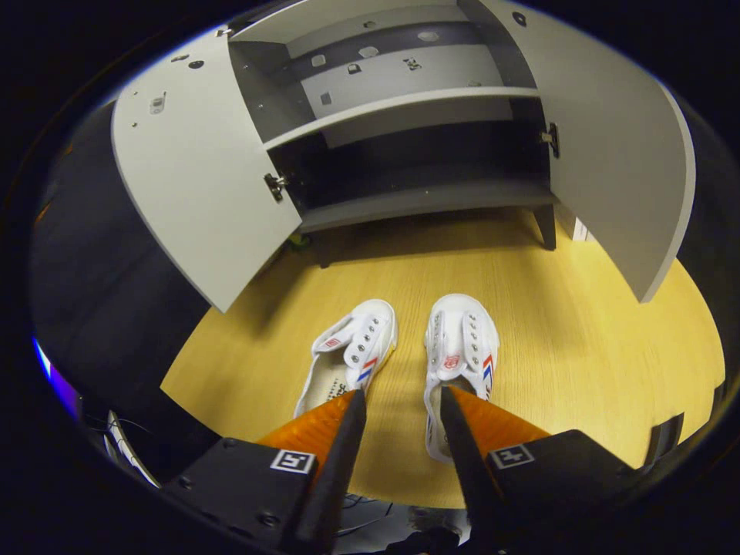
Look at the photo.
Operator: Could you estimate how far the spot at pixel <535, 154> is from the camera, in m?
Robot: 0.329 metres
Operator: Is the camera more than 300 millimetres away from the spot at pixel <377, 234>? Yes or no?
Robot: Yes
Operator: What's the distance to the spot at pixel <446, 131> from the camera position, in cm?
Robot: 47.9 centimetres
